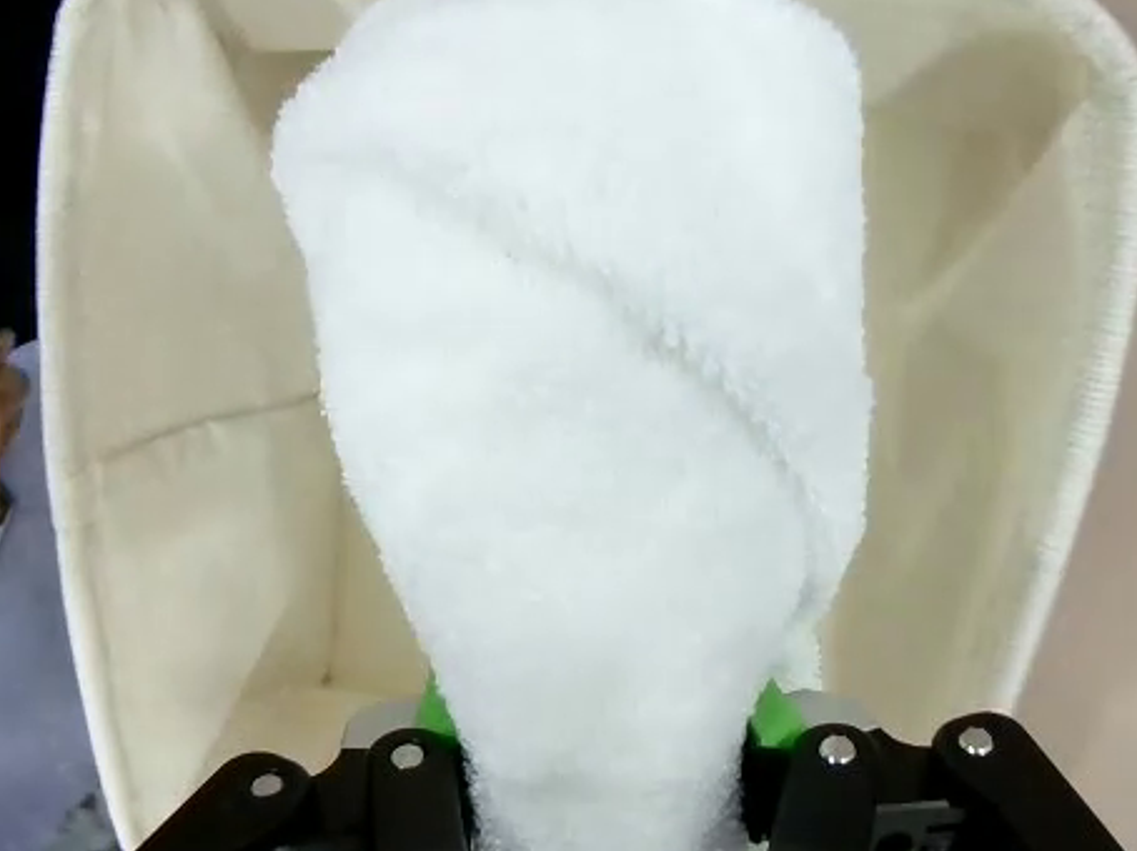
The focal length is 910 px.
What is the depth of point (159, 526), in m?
0.21
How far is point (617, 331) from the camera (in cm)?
8.8
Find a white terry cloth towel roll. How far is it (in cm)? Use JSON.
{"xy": [567, 171], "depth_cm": 8.4}
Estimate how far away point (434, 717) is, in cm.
11.3
